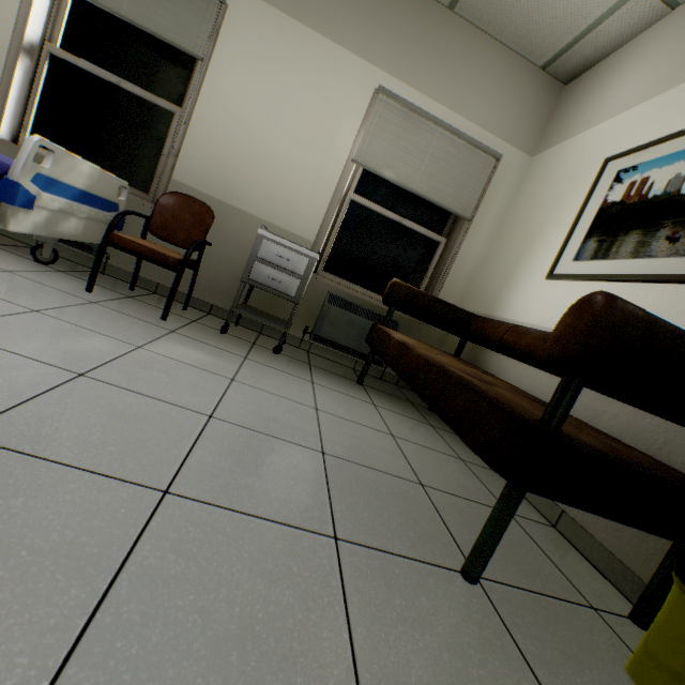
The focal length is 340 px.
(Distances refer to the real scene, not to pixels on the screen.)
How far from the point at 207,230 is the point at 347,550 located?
8.53 ft

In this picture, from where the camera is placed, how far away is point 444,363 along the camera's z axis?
1738 millimetres

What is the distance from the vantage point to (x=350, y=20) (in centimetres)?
293

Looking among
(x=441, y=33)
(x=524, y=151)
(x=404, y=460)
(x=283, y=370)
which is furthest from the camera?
(x=524, y=151)

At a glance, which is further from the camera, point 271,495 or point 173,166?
point 173,166

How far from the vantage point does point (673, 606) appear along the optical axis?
92 centimetres

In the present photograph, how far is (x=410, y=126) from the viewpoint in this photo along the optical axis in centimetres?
312

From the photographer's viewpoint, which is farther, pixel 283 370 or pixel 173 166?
pixel 173 166

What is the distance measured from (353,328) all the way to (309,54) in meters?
2.40

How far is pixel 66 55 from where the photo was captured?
2.80 meters

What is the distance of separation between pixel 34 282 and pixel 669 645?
321cm

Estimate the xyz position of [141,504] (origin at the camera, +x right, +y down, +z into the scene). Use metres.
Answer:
(-0.50, 0.40, 0.85)

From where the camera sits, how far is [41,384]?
3.77 ft

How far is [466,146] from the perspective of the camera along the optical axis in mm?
3219

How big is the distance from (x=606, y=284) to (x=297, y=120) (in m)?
2.73

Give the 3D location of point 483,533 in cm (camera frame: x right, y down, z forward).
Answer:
(44, 60, 107)

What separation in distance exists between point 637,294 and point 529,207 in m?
1.58

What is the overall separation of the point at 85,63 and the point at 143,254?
1.96m

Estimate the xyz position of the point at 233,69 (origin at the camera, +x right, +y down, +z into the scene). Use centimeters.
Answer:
(-92, -230, 289)

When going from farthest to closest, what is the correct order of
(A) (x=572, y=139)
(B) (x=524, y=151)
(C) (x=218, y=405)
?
(B) (x=524, y=151) → (A) (x=572, y=139) → (C) (x=218, y=405)

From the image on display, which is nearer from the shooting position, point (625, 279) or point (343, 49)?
point (625, 279)

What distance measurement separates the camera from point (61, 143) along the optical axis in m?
2.94

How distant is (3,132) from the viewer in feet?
9.08
